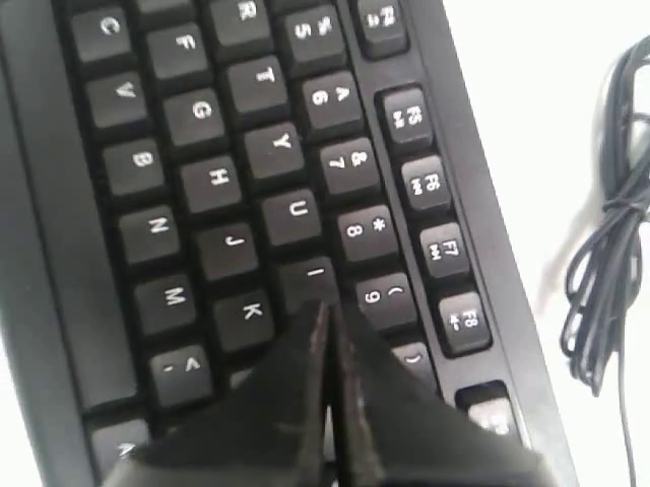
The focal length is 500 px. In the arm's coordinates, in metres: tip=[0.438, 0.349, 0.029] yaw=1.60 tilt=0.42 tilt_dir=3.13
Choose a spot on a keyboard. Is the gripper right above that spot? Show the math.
Keyboard: at (183, 172)
Where the gripper would land: (327, 352)
Offset right in the picture ≈ -0.040 m
Offset up in the picture ≈ 0.047 m
Picture right, in the arm's axes = (cos(yaw), sin(yaw)) = (cos(1.60), sin(1.60)) = (-0.029, 1.000)
Picture up, in the arm's axes = (-sin(yaw), cos(yaw)) = (-1.000, -0.029)
Move = offset right · picture right + offset up · picture up = -0.040 · (-0.029, 1.000) + 0.047 · (-1.000, -0.029) = (-0.046, -0.041) m
Target = tip + move = (0.438, 0.349) + (-0.046, -0.041) = (0.392, 0.308) m
Length of the move = √((-0.046)² + (-0.041)²) = 0.062 m
Lined up (within 0.02 m)? 0.062 ≥ 0.02, so no
